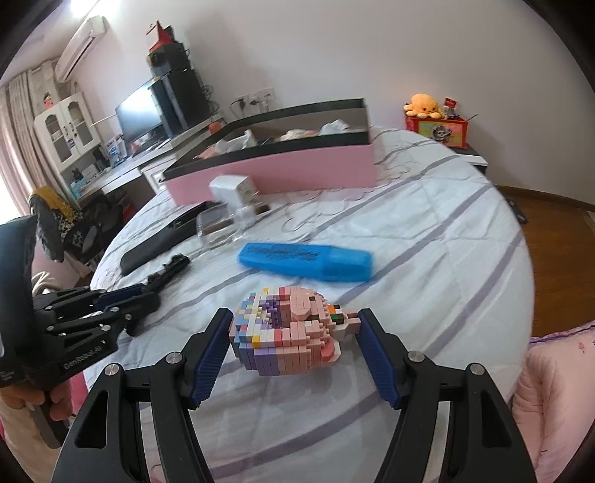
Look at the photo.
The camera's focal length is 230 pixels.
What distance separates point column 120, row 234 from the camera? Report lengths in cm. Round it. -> about 31 cm
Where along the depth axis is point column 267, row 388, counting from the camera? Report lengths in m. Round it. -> about 0.10 m
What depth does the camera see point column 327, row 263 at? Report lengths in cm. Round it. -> about 14 cm
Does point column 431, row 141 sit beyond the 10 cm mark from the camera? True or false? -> true
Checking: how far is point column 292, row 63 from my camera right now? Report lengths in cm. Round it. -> about 93 cm
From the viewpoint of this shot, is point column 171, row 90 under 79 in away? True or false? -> true
